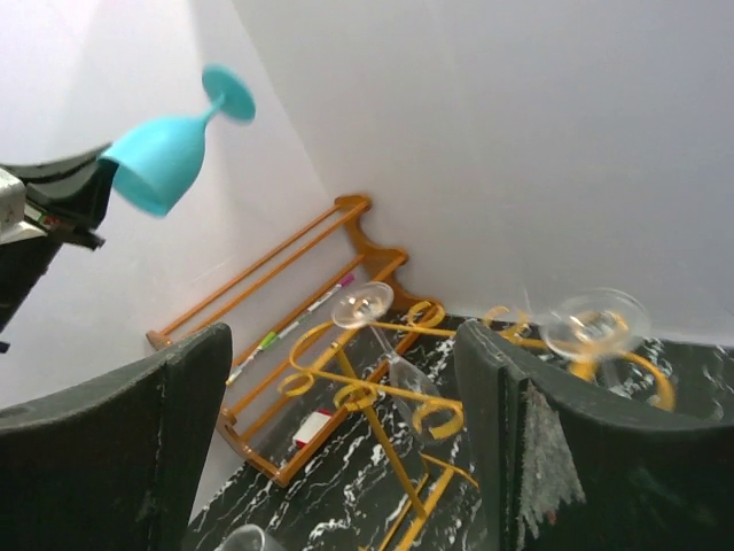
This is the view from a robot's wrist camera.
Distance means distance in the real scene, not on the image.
The spot at pixel <423, 321> from the spot at pixel <85, 84>, distance? Round it. Reply in plain English.
It's about 74 centimeters.
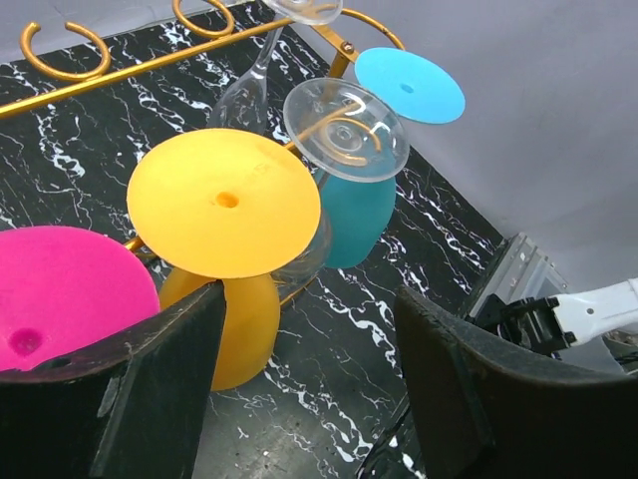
The spot at pixel <424, 203> from the spot at pixel <443, 327>, distance? Round it. Reply in plain English.
It's about 65 centimeters.
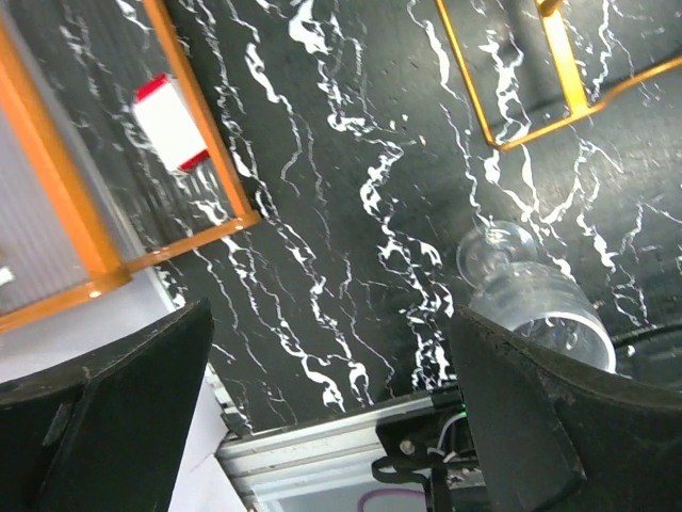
The spot at pixel <550, 241> from the spot at pixel <421, 125>, distance? Round it. Reply in plain English.
It's about 15 centimeters.
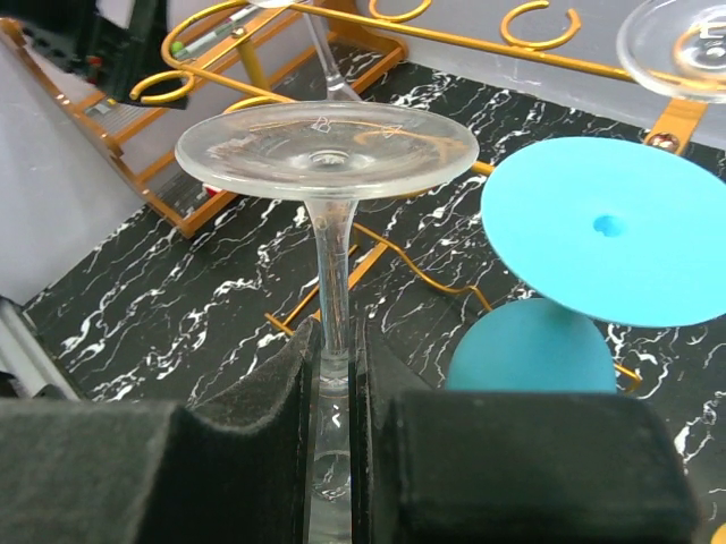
The spot at pixel <133, 362> from the spot at pixel <96, 100>, distance? Round it. Reply in plain English.
It's about 36 centimeters.
